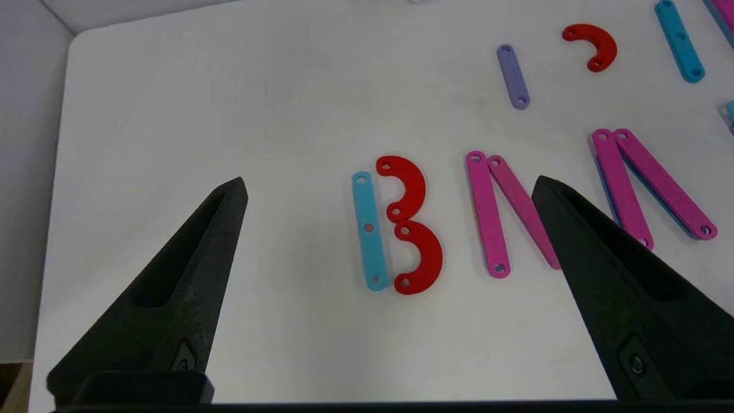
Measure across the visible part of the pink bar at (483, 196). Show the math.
Real size ~ 13.2 cm
Edge pixels: (474, 151), (501, 278)
Apparent size = sqrt((501 - 474)**2 + (278 - 151)**2) = 130 px
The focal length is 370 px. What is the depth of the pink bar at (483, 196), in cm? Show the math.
Depth = focal length * real size / apparent size = 370 * 13.2 / 130 = 37.6 cm
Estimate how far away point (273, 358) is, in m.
0.331
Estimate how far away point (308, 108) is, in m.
0.429
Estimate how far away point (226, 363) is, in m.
0.332
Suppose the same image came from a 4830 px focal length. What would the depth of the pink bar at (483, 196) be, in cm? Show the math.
Depth = focal length * real size / apparent size = 4830 * 13.2 / 130 = 490.4 cm
